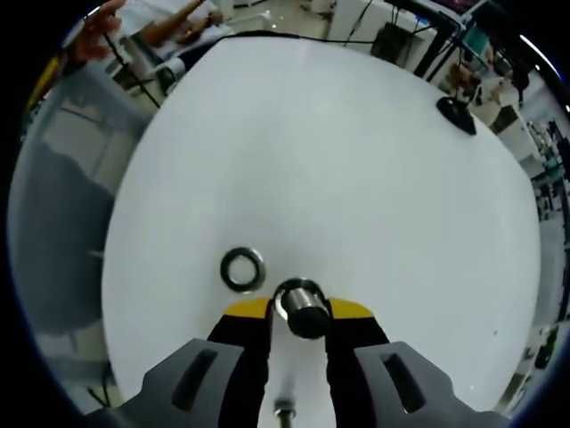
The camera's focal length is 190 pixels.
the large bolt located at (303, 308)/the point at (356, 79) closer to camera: the large bolt located at (303, 308)
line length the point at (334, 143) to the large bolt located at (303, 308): 6 inches
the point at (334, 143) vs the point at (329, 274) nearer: the point at (329, 274)
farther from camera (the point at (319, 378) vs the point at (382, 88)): the point at (382, 88)
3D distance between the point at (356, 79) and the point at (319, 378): 14 inches
